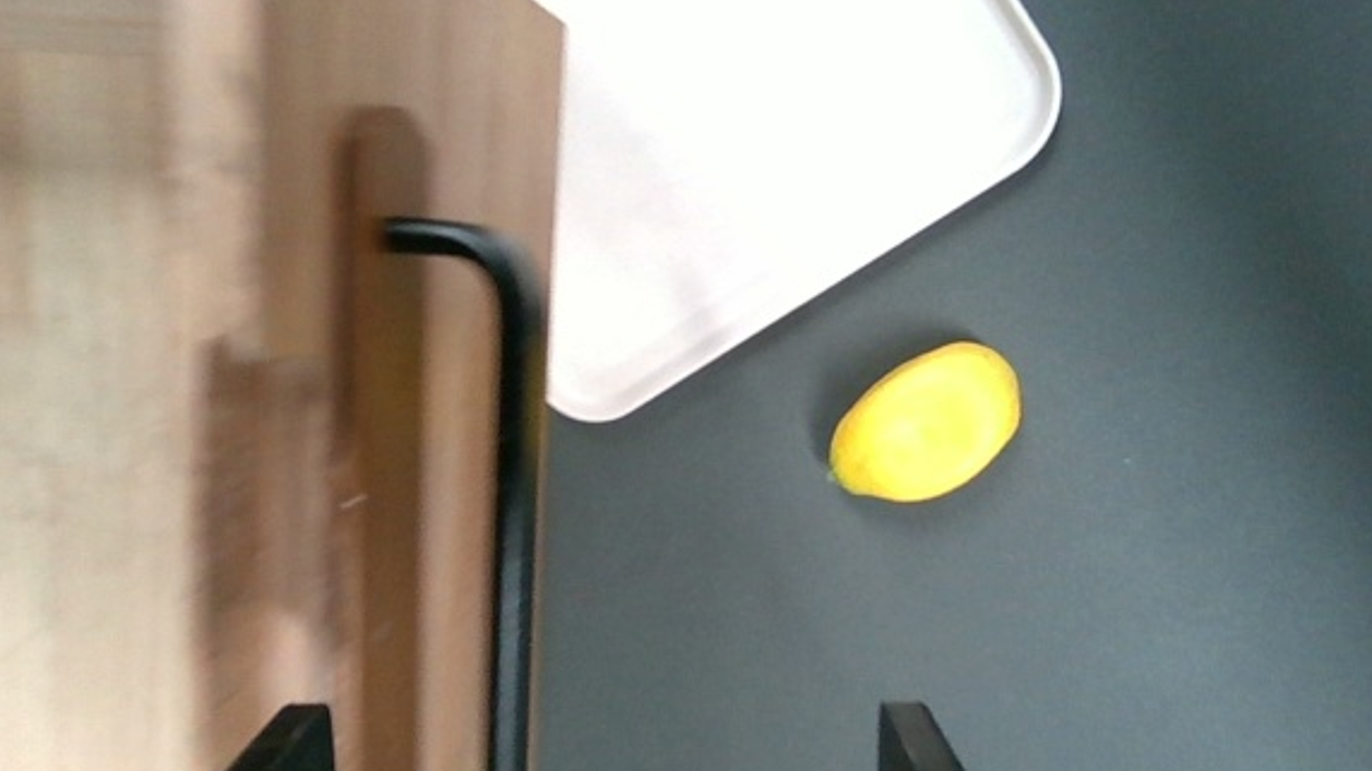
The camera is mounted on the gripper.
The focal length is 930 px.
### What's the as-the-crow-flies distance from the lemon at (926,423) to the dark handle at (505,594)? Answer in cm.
25.4cm

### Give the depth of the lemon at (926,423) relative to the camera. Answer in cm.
38.2cm

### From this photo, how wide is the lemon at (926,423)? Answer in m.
0.056m

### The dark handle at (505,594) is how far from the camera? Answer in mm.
171mm

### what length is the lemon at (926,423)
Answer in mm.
84mm

